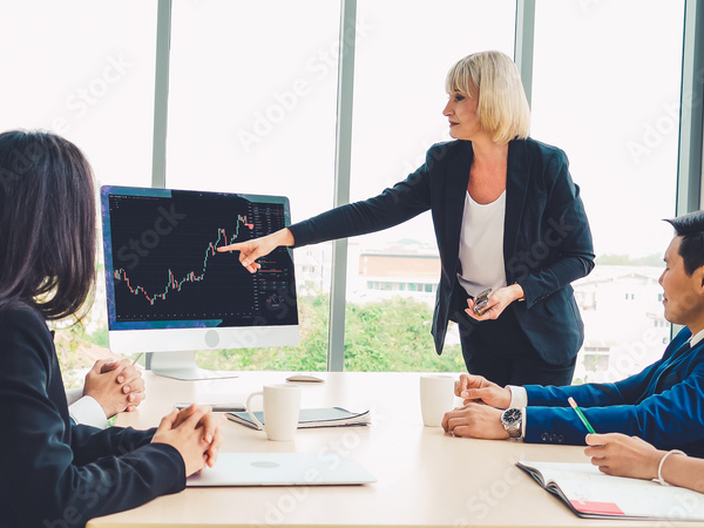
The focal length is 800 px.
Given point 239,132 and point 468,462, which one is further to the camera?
point 239,132

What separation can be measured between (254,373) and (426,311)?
5.03ft

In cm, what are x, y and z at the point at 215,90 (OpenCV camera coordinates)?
(-61, -77, 357)

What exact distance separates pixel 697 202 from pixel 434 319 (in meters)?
1.99

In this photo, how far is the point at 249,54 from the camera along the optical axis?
3573mm

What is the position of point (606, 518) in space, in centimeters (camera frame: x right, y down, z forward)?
(33, 33, 103)

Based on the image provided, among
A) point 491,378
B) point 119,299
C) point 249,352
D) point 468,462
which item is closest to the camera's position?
point 468,462

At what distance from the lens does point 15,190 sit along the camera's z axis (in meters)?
1.13

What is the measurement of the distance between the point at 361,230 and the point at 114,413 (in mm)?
1126

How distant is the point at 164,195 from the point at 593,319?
2.41 meters

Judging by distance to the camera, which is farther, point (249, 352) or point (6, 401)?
point (249, 352)

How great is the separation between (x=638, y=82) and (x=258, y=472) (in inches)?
128

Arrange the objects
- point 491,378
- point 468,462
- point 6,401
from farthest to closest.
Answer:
point 491,378 > point 468,462 > point 6,401

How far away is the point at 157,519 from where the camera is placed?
1.00 meters

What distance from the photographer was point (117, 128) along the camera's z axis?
355cm

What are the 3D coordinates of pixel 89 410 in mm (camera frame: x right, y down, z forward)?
(-510, 284, 1565)

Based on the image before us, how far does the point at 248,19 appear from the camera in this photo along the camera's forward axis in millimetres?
3580

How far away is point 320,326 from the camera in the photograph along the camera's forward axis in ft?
12.1

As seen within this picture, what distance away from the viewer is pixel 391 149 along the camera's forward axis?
3651 millimetres

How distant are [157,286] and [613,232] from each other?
246 cm

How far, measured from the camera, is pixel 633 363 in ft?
12.5

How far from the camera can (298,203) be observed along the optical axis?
11.8ft
